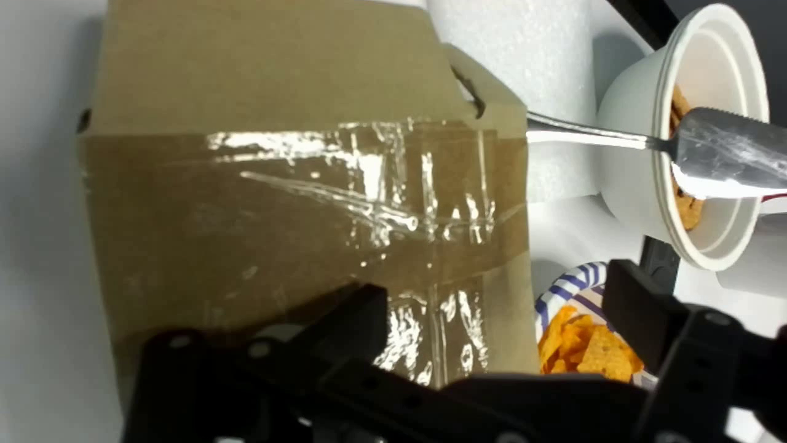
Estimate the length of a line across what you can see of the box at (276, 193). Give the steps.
Actual span ~ 13.1 cm
Endpoints: (86, 199), (525, 186)
Span in pixels = sqrt((525 - 86)**2 + (199 - 186)**2) = 439 px
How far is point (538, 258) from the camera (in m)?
0.26
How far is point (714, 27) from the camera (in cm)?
26.6
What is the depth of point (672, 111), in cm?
28.9
